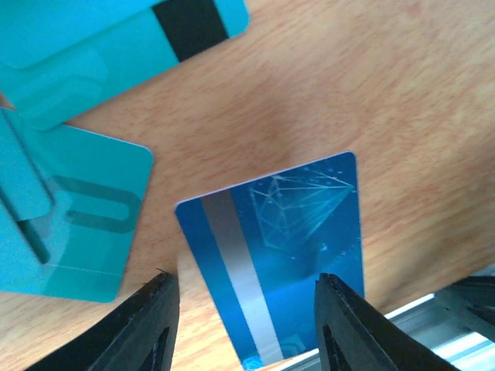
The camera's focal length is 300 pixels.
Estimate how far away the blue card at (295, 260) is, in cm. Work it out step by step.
True size ≈ 5.3 cm
Opposite edges: (208, 289), (360, 239)
Apparent size = sqrt((360 - 208)^2 + (289 - 239)^2) = 160 px
Depth = focal length * true size / apparent size = 300 * 5.3 / 160 = 9.9 cm
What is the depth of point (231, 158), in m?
0.080
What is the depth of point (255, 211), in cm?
8.9
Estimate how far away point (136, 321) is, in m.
0.066
